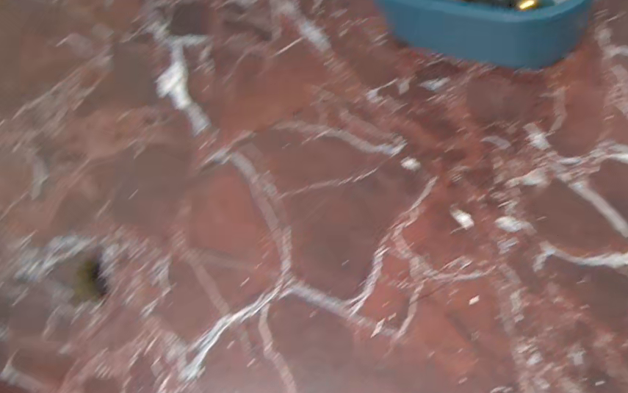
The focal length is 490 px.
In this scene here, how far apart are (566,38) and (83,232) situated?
347 millimetres

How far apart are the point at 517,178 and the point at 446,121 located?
0.199 feet

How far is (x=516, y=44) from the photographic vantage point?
10.75 inches

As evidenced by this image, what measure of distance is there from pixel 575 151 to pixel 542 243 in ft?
0.194

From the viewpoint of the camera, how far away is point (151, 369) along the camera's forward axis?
1.104 feet

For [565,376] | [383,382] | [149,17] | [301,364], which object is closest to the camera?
[565,376]

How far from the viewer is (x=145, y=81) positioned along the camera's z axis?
1.400 feet

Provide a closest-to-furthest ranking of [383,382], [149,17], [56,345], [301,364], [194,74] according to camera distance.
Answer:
[383,382]
[301,364]
[56,345]
[194,74]
[149,17]

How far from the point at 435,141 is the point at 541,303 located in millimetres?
118

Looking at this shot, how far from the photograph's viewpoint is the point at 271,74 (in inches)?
15.18

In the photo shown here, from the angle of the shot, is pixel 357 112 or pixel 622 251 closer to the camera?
pixel 622 251

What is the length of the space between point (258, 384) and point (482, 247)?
0.153m

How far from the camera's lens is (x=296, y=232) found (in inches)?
13.08

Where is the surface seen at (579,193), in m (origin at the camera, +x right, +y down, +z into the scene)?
(0.158, -0.002, 0.269)

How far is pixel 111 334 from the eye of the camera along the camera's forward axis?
0.357 m

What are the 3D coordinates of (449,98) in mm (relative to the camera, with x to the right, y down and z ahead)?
(92, -62, 324)

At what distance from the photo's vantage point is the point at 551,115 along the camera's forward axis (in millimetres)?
292

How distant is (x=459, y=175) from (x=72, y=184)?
28.5cm

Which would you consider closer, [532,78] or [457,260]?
[457,260]

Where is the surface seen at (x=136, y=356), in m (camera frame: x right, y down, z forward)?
(-0.106, 0.094, 0.344)

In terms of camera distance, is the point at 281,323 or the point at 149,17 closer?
the point at 281,323

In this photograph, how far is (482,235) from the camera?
0.931 ft

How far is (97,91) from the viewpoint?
441 millimetres
